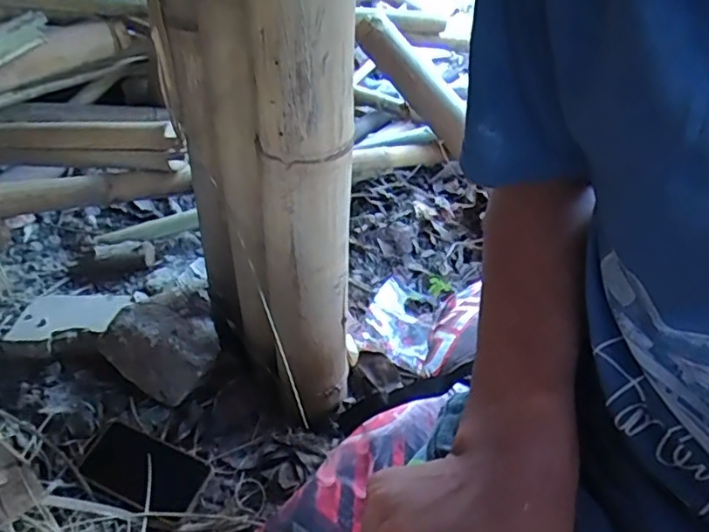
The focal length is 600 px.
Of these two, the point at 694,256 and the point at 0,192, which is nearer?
the point at 694,256

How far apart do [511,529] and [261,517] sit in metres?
0.497

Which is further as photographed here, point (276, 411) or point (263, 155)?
point (276, 411)

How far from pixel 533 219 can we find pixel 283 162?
233mm

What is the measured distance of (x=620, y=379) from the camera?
0.298m

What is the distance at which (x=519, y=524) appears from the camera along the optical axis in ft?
0.833

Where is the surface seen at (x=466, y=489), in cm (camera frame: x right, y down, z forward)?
(5.0, 10.0, 26.9)

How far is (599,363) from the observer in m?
0.308

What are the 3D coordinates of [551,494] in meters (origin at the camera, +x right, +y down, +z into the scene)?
(0.088, 0.102, 0.270)

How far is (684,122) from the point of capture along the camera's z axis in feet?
0.604

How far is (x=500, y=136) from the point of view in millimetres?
338

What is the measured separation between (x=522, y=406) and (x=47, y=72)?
0.898 metres

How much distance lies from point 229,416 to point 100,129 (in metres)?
0.398

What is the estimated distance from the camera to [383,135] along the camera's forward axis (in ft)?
3.684

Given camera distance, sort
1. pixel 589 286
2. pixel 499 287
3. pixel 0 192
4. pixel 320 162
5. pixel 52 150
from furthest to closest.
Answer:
pixel 52 150 > pixel 0 192 > pixel 320 162 > pixel 499 287 > pixel 589 286

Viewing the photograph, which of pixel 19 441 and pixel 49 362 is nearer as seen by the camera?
pixel 19 441

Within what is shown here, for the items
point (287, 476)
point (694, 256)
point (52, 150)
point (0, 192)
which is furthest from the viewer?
point (52, 150)

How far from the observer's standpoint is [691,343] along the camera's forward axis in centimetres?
23.6

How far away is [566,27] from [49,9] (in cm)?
92.5

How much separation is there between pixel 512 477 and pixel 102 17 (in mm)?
945

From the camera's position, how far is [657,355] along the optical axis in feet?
0.923

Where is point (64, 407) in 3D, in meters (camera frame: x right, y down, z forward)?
(-0.370, 0.180, 0.766)

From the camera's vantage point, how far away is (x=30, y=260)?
95.6 cm
